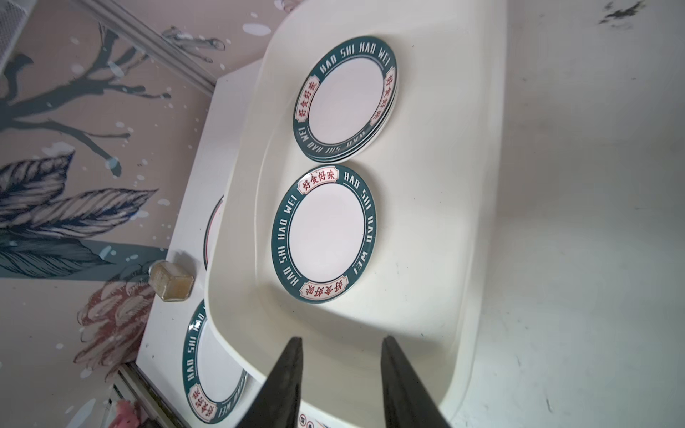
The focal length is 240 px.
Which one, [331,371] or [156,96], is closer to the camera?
[331,371]

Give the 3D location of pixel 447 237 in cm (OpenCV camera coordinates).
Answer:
(11.4, 2.6, 25.5)

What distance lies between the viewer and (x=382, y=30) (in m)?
0.356

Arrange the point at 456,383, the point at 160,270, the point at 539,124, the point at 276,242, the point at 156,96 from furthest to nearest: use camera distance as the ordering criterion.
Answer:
the point at 156,96, the point at 160,270, the point at 276,242, the point at 539,124, the point at 456,383

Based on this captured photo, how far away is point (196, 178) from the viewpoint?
1.990 ft

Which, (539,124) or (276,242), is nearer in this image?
(539,124)

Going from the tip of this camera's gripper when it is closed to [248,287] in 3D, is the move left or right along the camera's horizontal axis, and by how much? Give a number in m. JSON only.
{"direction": "left", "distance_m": 0.137}

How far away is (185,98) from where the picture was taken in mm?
675

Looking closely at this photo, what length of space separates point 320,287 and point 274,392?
0.255 metres

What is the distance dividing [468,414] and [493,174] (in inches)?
7.88

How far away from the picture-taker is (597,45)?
22.9 centimetres

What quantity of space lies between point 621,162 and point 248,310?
0.422m

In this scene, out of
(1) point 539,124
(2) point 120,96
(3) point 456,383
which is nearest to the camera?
(3) point 456,383

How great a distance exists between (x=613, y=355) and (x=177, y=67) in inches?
36.01

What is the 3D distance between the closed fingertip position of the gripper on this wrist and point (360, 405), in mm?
150

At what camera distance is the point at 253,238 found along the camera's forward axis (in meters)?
0.379

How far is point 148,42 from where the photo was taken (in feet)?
1.919

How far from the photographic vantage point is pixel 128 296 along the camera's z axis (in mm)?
596

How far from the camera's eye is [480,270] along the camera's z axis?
0.522 feet

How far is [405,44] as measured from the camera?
0.342 meters

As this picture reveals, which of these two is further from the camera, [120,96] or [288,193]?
[120,96]

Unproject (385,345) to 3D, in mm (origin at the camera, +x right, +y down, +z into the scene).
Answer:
(16, 45, 86)

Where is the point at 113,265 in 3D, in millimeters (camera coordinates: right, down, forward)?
(-540, 122, 572)

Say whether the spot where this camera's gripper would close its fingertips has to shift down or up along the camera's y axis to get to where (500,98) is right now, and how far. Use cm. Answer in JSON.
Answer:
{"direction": "up", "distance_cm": 12.8}

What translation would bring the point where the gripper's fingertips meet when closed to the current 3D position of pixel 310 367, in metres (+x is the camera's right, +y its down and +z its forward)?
(-0.032, 0.106, 0.162)

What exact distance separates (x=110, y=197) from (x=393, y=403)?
743mm

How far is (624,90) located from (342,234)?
0.997 ft
